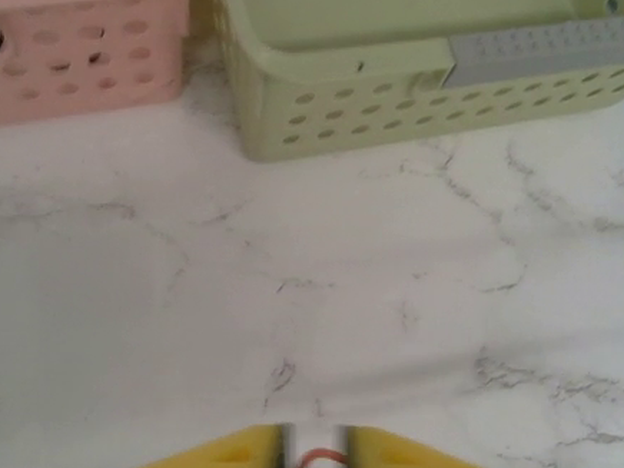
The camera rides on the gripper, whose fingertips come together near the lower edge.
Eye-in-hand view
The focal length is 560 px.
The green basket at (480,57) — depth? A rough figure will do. 176mm
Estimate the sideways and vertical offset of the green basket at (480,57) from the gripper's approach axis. Right: 50mm and up: 49mm
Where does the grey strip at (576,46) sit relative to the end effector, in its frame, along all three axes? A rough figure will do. Right: 85mm, up: 51mm and forward: 133mm
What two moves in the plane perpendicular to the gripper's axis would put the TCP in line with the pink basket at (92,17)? Left: 75mm and up: 60mm
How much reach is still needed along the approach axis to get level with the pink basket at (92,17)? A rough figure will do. 129mm
